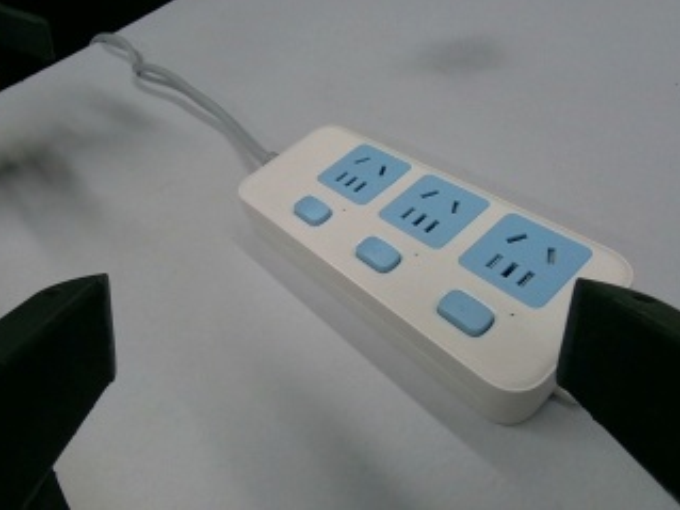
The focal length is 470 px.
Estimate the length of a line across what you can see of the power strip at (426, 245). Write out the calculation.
Physical size ≈ 7.2 cm
Opposite edges: (371, 324), (469, 186)
Apparent size = √((469 − 371)² + (324 − 186)²) = 169 px
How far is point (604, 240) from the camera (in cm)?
19.9
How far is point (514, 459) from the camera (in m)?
0.15
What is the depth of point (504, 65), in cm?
30.4
